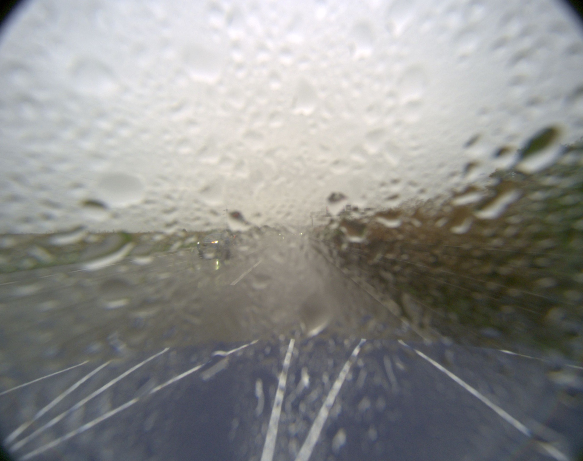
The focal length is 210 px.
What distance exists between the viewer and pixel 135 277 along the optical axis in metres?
8.45

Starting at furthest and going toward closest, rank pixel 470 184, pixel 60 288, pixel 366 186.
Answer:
pixel 366 186
pixel 60 288
pixel 470 184

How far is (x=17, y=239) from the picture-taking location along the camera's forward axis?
60.1 ft

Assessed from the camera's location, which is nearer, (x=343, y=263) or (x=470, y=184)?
(x=470, y=184)

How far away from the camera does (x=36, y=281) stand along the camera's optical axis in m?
8.47

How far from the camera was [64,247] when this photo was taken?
16.5m

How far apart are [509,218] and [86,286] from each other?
38.3 feet

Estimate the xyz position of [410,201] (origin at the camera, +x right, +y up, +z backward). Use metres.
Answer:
(4.34, 1.05, -7.63)

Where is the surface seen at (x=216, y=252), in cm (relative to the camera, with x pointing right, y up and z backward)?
(-667, -194, -1869)

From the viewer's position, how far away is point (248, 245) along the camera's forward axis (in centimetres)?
2720

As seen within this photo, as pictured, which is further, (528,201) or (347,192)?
(347,192)

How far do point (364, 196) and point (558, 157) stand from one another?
3860 cm

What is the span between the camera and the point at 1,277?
9686mm

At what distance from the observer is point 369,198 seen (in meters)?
59.5

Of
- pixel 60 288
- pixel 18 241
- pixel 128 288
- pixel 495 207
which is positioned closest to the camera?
pixel 495 207

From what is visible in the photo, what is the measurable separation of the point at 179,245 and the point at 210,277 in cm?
2447

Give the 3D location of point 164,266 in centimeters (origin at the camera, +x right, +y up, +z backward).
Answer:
(-695, -196, -1147)

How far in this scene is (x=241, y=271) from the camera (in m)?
9.18

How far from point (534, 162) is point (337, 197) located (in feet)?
129

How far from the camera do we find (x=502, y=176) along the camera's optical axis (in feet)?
85.6

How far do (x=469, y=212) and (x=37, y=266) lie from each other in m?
19.8

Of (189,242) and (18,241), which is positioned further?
(189,242)

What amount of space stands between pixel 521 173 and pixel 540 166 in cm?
293
